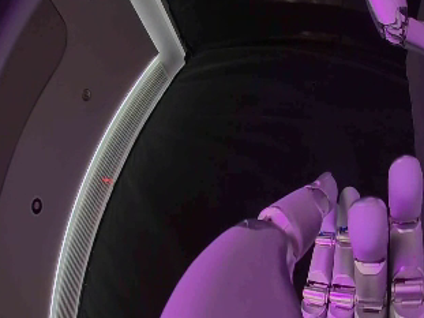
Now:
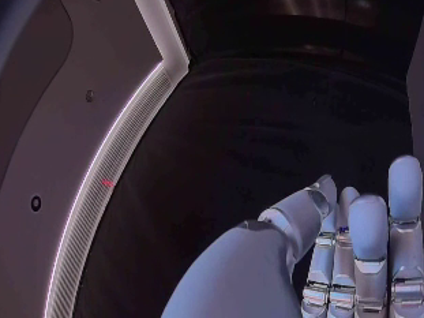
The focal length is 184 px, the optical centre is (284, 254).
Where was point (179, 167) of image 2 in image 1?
[178, 159]
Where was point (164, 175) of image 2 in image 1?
[163, 168]
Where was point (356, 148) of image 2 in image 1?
[356, 132]
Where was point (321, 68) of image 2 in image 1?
[318, 55]
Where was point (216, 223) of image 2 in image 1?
[217, 212]
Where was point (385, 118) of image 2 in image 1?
[384, 102]
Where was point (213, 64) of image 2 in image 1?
[209, 55]
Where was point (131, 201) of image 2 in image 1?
[131, 196]
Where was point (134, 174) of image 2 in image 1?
[133, 169]
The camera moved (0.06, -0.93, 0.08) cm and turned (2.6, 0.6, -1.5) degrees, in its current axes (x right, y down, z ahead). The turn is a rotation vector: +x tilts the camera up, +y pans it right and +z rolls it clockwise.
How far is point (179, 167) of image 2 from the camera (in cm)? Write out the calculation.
Same point in image 1: (178, 159)
Lens distortion: too large to triangulate
Estimated depth ≈ 91.8 cm
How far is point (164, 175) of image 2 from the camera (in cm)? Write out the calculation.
Same point in image 1: (163, 168)
Lens distortion: too large to triangulate
Estimated depth ≈ 93.4 cm
